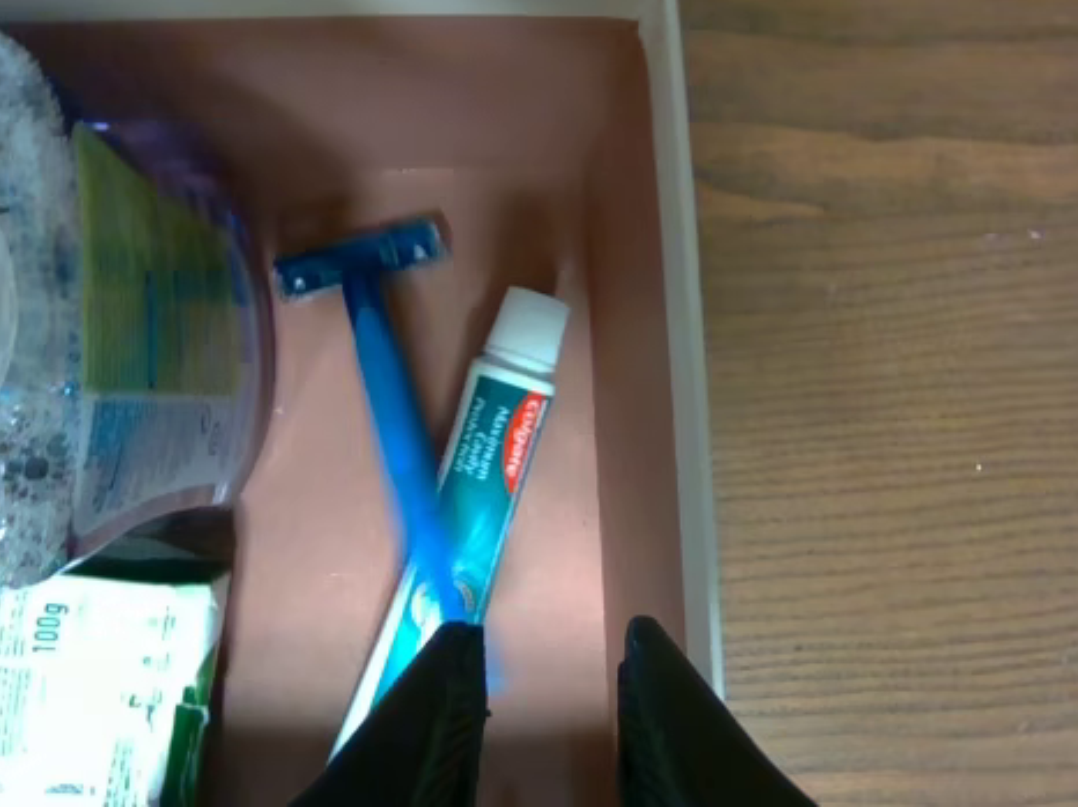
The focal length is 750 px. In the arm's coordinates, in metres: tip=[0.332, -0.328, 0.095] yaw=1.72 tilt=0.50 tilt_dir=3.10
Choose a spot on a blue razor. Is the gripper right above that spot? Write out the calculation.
Blue razor: at (385, 415)
Where the gripper would land: (492, 546)
Offset right in the image ~ -0.027 m
Offset up in the image ~ 0.030 m
Image right, in the arm's axes = (cos(yaw), sin(yaw)) = (cos(1.72), sin(1.72)) = (-0.149, 0.989)
Image up, in the arm's axes = (-sin(yaw), cos(yaw)) = (-0.989, -0.149)
Move = offset right * image right + offset up * image up = -0.027 * (-0.149, 0.989) + 0.030 * (-0.989, -0.149) = (-0.026, -0.031) m
Goal = tip + move = (0.332, -0.328) + (-0.026, -0.031) = (0.306, -0.359) m
Distance to move = sqrt((-0.026)**2 + (-0.031)**2) = 0.040 m
Lined up (within 0.02 m)? 0.040 >= 0.02, so no
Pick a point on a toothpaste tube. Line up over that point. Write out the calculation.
Toothpaste tube: at (498, 458)
Where the gripper would land: (492, 546)
Offset right in the image ~ 0.001 m
Offset up in the image ~ 0.020 m
Image right, in the arm's axes = (cos(yaw), sin(yaw)) = (cos(1.72), sin(1.72)) = (-0.149, 0.989)
Image up, in the arm's axes = (-sin(yaw), cos(yaw)) = (-0.989, -0.149)
Move = offset right * image right + offset up * image up = 0.001 * (-0.149, 0.989) + 0.020 * (-0.989, -0.149) = (-0.020, -0.002) m
Goal = tip + move = (0.332, -0.328) + (-0.020, -0.002) = (0.312, -0.330) m
Distance to move = sqrt((-0.020)**2 + (-0.002)**2) = 0.02010 m
Lined up before moving (within 0.02 m)? 0.02010 >= 0.02, so no
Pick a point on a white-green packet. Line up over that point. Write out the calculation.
White-green packet: at (63, 683)
Where the gripper would land: (492, 546)
Offset right in the image ~ -0.092 m
Offset up in the image ~ -0.028 m
Image right, in the arm's axes = (cos(yaw), sin(yaw)) = (cos(1.72), sin(1.72)) = (-0.149, 0.989)
Image up, in the arm's axes = (-sin(yaw), cos(yaw)) = (-0.989, -0.149)
Move = offset right * image right + offset up * image up = -0.092 * (-0.149, 0.989) + (-0.028) * (-0.989, -0.149) = (0.041, -0.087) m
Goal = tip + move = (0.332, -0.328) + (0.041, -0.087) = (0.373, -0.415) m
Distance to move = sqrt(0.041**2 + (-0.087)**2) = 0.096 m
Lined up before moving (within 0.02 m)? 0.096 >= 0.02, so no
